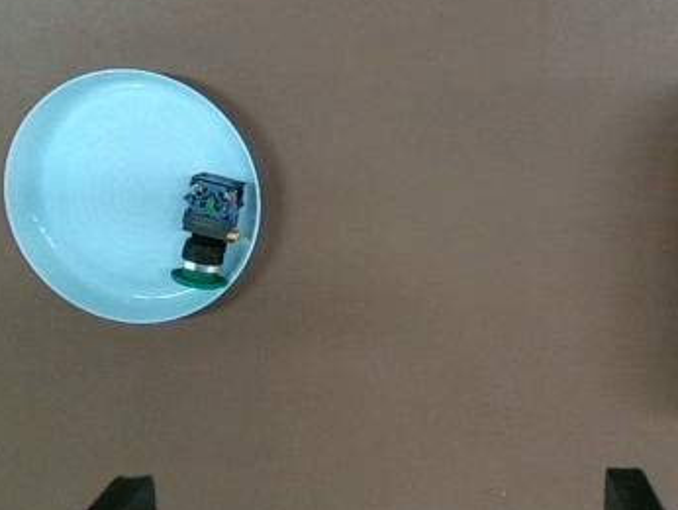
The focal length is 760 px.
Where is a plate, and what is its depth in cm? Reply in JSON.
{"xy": [95, 173], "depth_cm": 56.0}
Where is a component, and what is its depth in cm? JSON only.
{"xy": [208, 226], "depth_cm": 52.7}
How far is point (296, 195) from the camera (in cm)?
56.0
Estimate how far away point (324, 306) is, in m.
0.575
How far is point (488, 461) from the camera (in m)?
0.595
